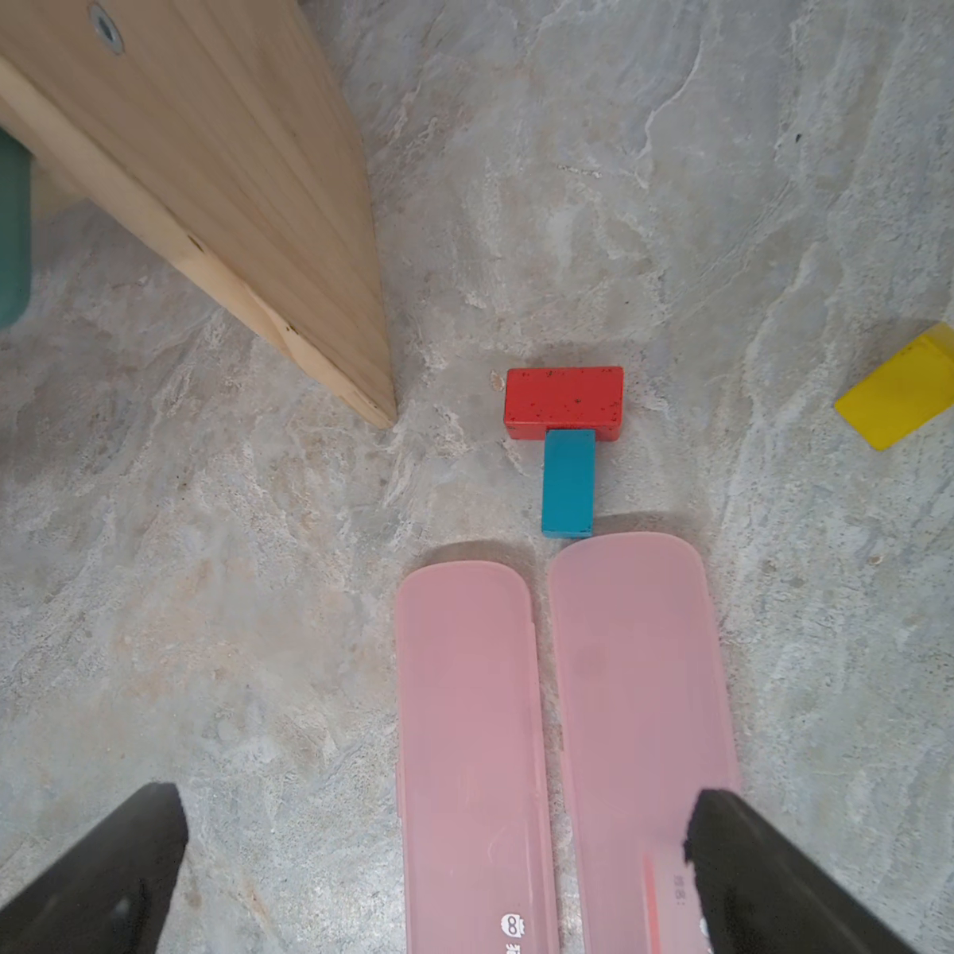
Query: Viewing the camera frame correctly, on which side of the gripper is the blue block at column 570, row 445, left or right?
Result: right
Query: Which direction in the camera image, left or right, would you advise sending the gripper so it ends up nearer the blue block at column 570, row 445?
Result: right
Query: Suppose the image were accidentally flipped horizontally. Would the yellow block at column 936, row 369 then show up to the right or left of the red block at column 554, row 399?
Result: left
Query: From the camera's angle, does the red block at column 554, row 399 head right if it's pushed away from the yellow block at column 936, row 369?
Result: no
